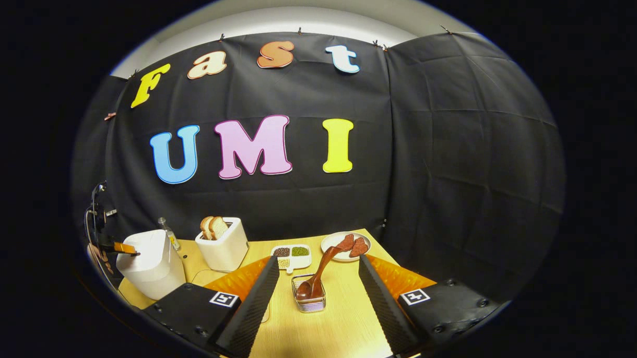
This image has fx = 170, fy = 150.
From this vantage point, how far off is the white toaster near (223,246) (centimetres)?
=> 43.9
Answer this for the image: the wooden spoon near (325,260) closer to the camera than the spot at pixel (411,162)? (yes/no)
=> Yes
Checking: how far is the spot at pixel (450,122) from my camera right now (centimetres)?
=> 63.0
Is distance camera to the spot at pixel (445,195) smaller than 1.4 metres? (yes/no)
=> Yes
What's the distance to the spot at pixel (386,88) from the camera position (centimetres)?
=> 91.4
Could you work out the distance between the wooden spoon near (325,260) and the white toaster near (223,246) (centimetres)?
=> 33.4
